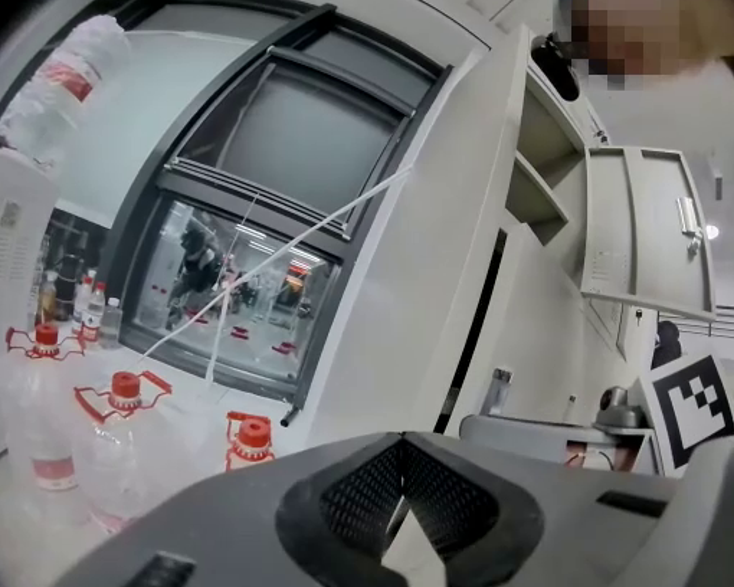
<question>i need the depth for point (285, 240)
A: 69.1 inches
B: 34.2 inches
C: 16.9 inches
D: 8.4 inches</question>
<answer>B</answer>
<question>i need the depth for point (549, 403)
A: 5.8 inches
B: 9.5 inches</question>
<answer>B</answer>
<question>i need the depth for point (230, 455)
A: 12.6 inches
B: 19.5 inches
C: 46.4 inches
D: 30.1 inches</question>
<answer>A</answer>
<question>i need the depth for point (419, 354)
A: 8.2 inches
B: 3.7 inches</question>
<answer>A</answer>
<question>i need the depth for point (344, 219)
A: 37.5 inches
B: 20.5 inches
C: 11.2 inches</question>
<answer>A</answer>
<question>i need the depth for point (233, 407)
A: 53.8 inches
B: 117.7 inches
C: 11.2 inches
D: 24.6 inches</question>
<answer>D</answer>
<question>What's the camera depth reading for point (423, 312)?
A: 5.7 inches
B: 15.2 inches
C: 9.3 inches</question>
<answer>C</answer>
